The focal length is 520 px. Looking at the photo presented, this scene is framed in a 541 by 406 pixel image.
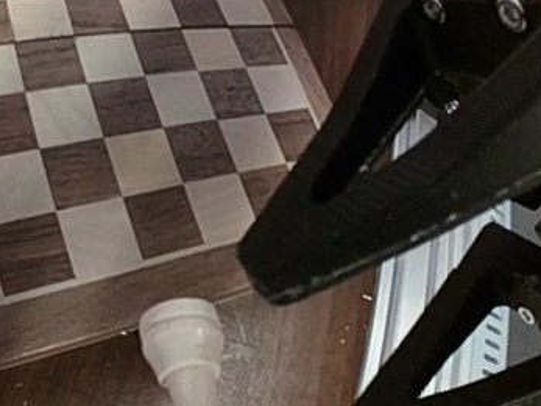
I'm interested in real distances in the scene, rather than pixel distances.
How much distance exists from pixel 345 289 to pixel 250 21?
0.167m

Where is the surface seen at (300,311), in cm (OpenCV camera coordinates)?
(1.6, 5.7, 27.5)

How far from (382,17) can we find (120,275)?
153 mm

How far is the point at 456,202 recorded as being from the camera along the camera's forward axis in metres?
0.073

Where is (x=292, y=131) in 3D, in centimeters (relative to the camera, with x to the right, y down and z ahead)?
(1.2, -3.9, 28.5)

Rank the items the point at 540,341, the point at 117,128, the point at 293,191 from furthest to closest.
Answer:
the point at 540,341, the point at 117,128, the point at 293,191

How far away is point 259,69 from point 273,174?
0.212 ft

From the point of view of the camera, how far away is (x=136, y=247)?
21.8 centimetres

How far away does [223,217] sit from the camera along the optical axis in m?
0.245

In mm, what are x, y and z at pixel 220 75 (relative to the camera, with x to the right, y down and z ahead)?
(-26, -68, 275)

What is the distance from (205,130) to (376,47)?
0.165 meters

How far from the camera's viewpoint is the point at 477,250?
14.4 cm

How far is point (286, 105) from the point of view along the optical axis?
0.290 meters

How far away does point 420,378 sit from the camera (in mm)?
120

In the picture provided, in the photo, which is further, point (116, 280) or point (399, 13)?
point (116, 280)

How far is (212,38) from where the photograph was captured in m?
0.282

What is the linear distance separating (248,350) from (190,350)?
0.528 ft

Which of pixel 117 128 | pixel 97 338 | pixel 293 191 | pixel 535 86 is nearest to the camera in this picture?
pixel 535 86

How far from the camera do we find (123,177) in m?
0.226

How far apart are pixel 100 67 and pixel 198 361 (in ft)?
0.608

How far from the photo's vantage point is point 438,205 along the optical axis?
0.240 feet

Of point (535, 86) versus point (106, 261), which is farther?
point (106, 261)

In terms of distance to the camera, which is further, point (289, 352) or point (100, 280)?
point (289, 352)
